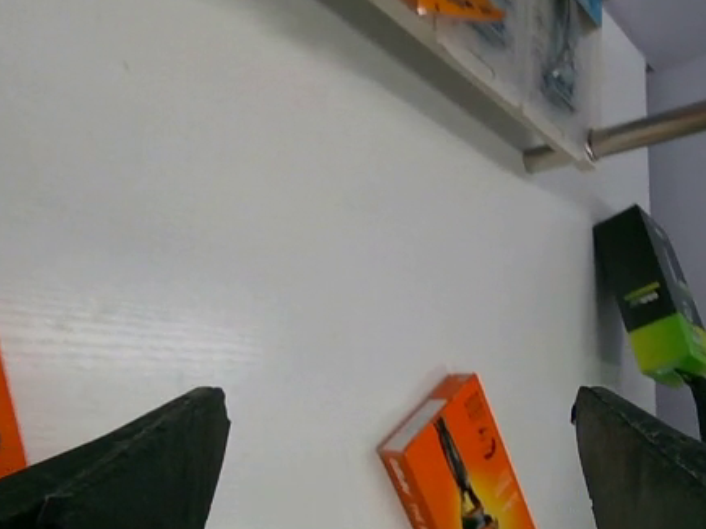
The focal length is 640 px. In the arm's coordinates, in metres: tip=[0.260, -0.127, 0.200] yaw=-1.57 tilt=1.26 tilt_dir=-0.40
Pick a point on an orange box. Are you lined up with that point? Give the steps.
Orange box: pixel (447, 461)
Where the gripper would land if lowered straight down: (63, 419)
Error right in the picture ≈ 0.241 m
Error up in the picture ≈ -0.022 m
Picture right, in the arm's axes = (cos(yaw), sin(yaw)) = (cos(-1.57), sin(-1.57)) = (0.001, -1.000)
Picture up, in the arm's axes = (-sin(yaw), cos(yaw)) = (1.000, 0.001)
Move = error right × picture right + error up × picture up = 0.241 × (0.001, -1.000) + (-0.022) × (1.000, 0.001) = (-0.022, -0.241) m
New position = tip + move = (0.260, -0.127) + (-0.022, -0.241) = (0.238, -0.368) m
Distance to move = √((-0.022)² + (-0.241)²) = 0.242 m
Lined up (within 0.02 m)? 0.242 ≥ 0.02, so no
